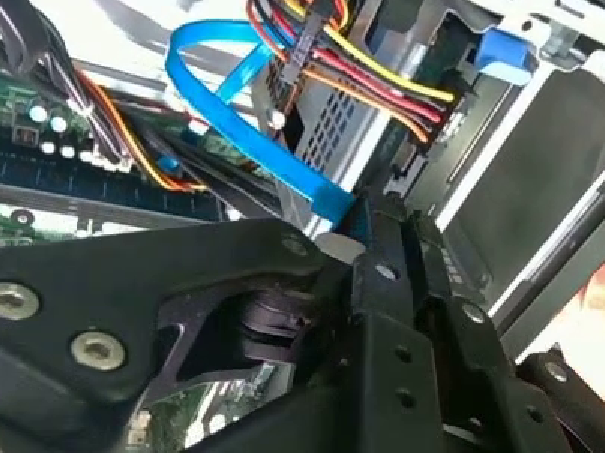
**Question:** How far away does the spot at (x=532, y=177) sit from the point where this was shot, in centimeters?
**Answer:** I'd estimate 25.1 cm.

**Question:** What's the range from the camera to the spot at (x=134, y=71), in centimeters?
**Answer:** Estimated at 31.9 cm.

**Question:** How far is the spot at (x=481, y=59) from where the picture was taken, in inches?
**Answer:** That's 6.7 in.

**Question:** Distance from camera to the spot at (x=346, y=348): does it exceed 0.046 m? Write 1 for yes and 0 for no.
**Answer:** 1

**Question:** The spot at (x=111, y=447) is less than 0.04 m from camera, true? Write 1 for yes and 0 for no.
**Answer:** 0

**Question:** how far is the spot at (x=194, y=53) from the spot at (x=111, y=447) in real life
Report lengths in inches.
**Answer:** Just about 10.9 in.

